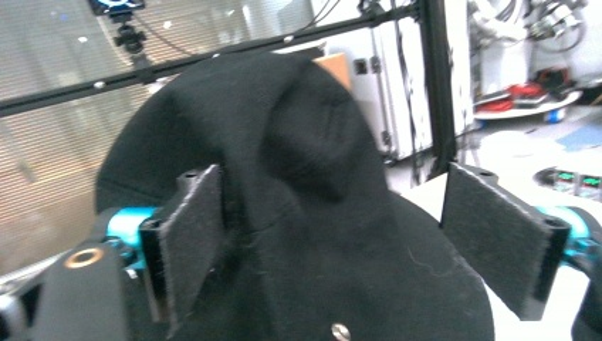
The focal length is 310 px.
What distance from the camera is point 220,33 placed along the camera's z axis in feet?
7.577

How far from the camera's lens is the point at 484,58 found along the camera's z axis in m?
2.570

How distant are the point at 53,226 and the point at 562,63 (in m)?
4.242

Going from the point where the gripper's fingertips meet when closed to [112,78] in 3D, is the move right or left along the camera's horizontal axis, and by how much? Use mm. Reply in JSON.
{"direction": "left", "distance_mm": 554}

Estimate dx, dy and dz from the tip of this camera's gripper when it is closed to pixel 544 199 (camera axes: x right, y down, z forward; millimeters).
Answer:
(376, 37, 370)

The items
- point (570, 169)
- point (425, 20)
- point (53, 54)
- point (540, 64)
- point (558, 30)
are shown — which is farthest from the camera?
point (540, 64)

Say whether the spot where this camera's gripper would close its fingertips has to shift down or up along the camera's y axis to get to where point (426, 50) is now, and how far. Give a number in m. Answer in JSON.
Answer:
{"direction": "up", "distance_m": 0.496}

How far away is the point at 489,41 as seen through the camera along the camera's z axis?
2.446 m

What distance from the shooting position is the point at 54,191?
203.5 centimetres

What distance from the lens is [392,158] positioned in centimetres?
214.4

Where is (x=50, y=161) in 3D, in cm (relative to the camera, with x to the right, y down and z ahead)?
(-162.1, -6.1, 197.8)

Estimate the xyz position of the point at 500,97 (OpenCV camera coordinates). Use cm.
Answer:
(161.8, -59.5, 247.7)

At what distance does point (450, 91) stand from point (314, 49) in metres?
0.933

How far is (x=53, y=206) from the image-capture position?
2.061 meters

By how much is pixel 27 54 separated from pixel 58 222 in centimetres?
108.2

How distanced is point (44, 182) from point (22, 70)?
2.291 ft

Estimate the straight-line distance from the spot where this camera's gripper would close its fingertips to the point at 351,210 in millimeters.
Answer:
72

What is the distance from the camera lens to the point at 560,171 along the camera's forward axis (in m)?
1.465

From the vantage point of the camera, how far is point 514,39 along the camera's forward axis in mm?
2317

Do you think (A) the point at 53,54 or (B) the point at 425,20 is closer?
(B) the point at 425,20

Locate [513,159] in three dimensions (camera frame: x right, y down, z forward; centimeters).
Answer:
(131.5, -6.8, 189.2)

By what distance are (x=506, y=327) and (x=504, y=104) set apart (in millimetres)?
2673

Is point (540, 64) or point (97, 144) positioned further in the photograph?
point (540, 64)

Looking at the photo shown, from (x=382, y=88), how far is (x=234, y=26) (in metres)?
1.228

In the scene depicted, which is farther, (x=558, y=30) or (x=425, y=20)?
(x=558, y=30)

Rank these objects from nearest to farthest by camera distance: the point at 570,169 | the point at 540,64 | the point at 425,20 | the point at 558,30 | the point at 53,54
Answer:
the point at 425,20 < the point at 570,169 < the point at 53,54 < the point at 558,30 < the point at 540,64

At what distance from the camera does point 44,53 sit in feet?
5.990
